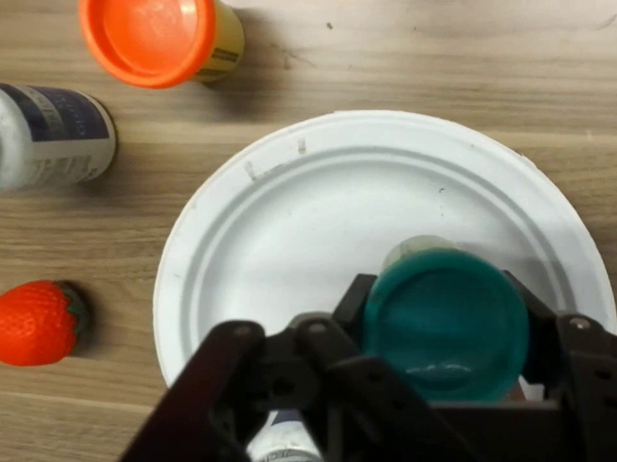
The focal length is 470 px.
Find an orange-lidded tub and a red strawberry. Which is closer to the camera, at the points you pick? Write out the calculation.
Orange-lidded tub: at (147, 34), depth ~ 17.7 cm
Red strawberry: at (25, 324), depth ~ 23.0 cm
Compare the depths: 17.7 < 23.0
Closer: orange-lidded tub
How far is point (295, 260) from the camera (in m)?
0.238
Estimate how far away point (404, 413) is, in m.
0.085
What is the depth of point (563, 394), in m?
0.100
